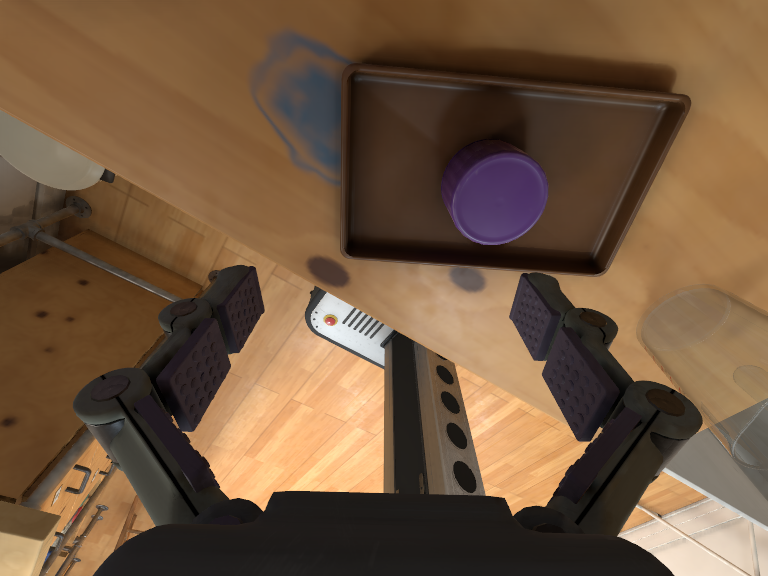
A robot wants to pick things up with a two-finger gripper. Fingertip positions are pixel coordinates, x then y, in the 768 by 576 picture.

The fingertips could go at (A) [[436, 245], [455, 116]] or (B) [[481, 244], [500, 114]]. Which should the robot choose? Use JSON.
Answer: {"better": "B", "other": "slips"}

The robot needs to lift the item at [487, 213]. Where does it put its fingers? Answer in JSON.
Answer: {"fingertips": [[441, 227], [536, 139]]}

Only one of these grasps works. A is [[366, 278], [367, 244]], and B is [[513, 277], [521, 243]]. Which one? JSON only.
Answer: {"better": "B", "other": "off_balance"}

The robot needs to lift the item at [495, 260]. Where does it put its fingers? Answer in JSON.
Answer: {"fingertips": [[508, 108], [521, 55]]}

